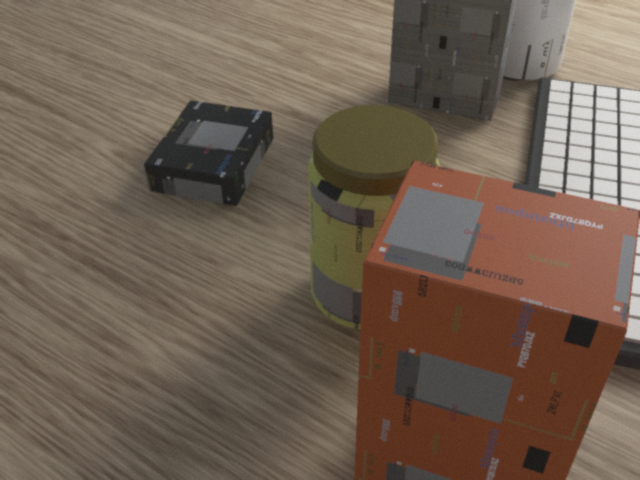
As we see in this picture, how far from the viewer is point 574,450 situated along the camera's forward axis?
0.299 meters

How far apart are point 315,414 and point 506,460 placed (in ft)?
0.429

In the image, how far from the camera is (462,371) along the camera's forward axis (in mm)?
293

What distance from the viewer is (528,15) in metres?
0.630

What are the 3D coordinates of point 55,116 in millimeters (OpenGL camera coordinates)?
(-227, 106, -645)

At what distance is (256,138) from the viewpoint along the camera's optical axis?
57.2 centimetres

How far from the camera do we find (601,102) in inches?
24.48

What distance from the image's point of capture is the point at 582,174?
551 millimetres

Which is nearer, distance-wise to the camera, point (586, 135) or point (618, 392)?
point (618, 392)

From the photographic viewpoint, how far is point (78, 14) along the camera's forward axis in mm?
786

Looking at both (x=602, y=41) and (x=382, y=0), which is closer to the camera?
(x=602, y=41)

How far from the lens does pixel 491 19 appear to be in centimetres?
57.4

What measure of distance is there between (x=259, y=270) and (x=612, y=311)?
28.8 cm

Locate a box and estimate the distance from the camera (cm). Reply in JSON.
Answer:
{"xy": [210, 152], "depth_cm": 55.8}

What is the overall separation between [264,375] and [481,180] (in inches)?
7.75

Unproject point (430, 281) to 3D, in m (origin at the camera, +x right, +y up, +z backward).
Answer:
(0.039, -0.015, -0.267)

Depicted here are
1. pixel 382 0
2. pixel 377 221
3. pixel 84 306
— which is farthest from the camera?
pixel 382 0

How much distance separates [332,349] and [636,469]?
0.586 feet
